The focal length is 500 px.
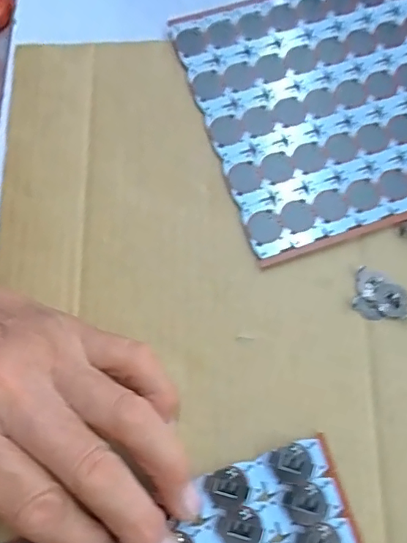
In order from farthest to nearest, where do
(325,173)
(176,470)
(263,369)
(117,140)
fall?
(117,140), (325,173), (263,369), (176,470)

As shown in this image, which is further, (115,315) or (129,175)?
(129,175)

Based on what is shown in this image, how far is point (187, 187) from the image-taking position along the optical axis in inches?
10.53

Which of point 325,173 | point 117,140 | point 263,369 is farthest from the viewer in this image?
point 117,140

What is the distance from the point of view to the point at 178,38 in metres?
0.303

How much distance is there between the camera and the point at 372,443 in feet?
0.692

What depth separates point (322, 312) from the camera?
0.237 m

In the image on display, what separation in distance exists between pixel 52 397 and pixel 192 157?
0.473ft

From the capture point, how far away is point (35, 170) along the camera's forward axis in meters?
0.286

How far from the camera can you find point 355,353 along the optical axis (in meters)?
0.228

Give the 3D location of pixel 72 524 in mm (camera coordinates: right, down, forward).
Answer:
(-49, 96, 186)

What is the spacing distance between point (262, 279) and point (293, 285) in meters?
0.016

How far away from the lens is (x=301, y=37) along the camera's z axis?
293mm

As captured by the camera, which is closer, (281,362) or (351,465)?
(351,465)

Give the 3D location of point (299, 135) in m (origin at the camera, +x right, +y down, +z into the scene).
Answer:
(0.052, -0.070, 0.270)

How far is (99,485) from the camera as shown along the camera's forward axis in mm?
181

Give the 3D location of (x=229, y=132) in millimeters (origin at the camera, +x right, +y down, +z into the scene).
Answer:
(16, -72, 276)

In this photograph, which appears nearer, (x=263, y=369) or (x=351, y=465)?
(x=351, y=465)

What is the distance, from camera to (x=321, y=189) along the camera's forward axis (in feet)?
0.845

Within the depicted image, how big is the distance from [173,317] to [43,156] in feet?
0.374

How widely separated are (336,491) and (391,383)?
0.186 feet

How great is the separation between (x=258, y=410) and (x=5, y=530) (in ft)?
0.385

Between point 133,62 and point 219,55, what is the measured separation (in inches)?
1.90
